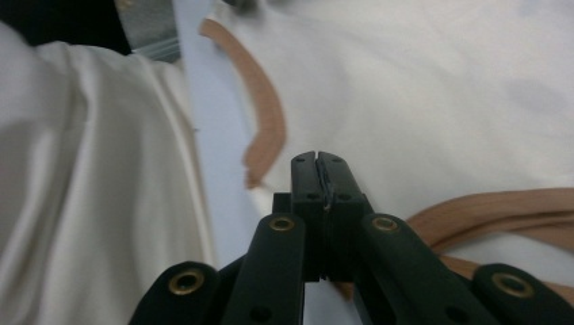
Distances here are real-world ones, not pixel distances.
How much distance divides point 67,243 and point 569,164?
212 millimetres

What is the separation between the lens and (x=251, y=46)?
0.600 feet

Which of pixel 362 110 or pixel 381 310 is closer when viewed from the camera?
pixel 381 310

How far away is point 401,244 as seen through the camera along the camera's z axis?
6.4 centimetres

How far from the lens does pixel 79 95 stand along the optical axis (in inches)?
6.54

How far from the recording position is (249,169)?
143mm

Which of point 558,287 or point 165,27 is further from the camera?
point 165,27

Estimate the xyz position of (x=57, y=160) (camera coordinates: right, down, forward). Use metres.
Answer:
(-0.108, -0.001, 0.137)

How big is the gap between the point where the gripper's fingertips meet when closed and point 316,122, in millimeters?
43

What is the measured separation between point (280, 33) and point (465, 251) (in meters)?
0.154

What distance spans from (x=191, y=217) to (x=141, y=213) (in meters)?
0.026

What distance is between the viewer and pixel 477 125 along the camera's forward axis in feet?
0.435

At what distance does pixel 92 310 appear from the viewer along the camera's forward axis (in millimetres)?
122

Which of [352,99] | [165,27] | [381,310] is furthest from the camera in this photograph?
[165,27]

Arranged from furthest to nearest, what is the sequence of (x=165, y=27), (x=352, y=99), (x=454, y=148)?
1. (x=165, y=27)
2. (x=352, y=99)
3. (x=454, y=148)

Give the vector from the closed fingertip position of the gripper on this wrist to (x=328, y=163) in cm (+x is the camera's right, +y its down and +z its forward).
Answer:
(0.5, -0.6, -1.8)

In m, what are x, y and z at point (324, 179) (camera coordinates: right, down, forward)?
(0.012, 0.005, 0.090)

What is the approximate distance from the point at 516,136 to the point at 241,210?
12.5cm

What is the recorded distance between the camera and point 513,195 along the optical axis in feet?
0.374

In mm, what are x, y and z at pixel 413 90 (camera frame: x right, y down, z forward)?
(64, -36, 148)

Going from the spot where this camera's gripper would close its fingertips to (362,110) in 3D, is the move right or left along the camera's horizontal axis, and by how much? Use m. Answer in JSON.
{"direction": "right", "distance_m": 0.029}

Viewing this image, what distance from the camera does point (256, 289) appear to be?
0.173ft

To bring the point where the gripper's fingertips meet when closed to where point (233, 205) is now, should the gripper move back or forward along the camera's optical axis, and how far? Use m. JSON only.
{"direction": "forward", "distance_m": 0.023}

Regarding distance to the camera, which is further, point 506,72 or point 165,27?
point 165,27

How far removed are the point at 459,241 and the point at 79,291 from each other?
0.154 metres

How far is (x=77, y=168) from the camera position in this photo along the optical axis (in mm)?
143

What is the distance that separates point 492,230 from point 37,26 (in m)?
0.401
